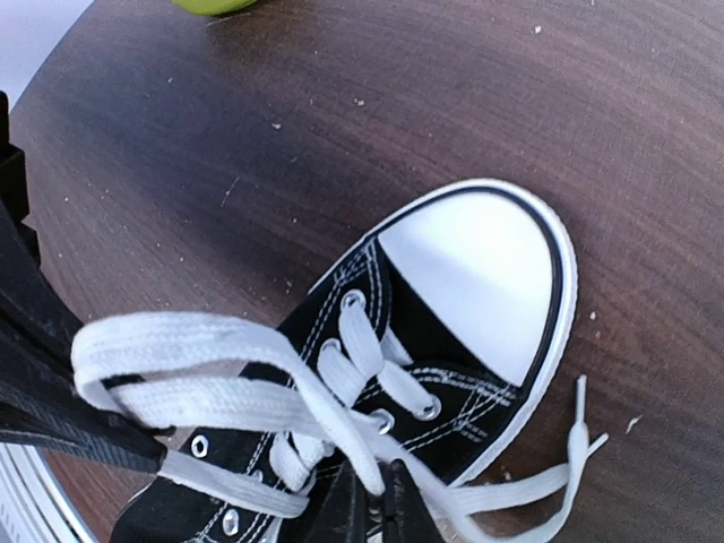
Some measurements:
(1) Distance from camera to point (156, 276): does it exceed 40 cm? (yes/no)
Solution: no
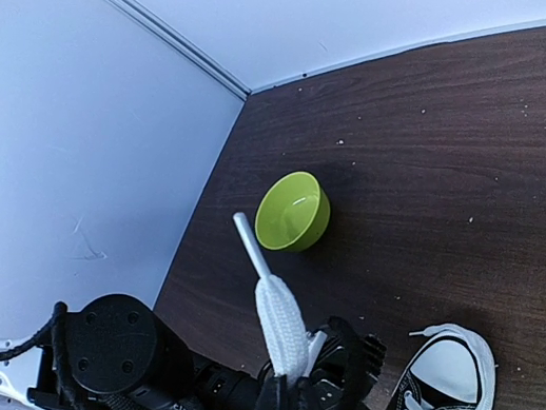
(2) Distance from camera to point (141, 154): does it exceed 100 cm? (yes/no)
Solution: no
